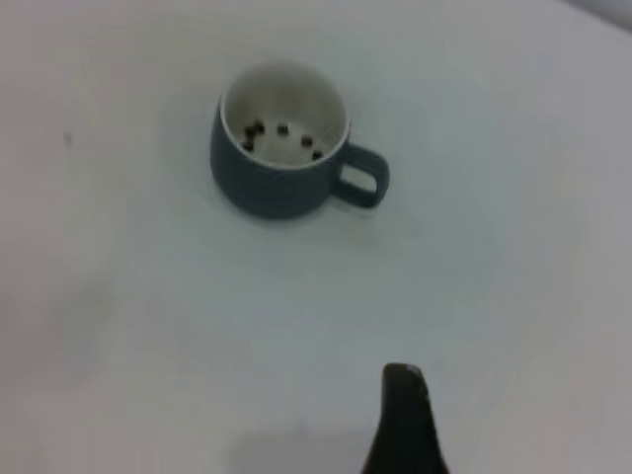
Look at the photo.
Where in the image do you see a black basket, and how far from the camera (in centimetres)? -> I can't spot any black basket.
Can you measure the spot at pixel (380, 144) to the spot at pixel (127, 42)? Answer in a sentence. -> A string stretched from the spot at pixel (380, 144) to the spot at pixel (127, 42) would measure 21.7 cm.
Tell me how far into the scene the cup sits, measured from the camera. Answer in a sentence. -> The cup appears at a camera distance of 37.1 cm.
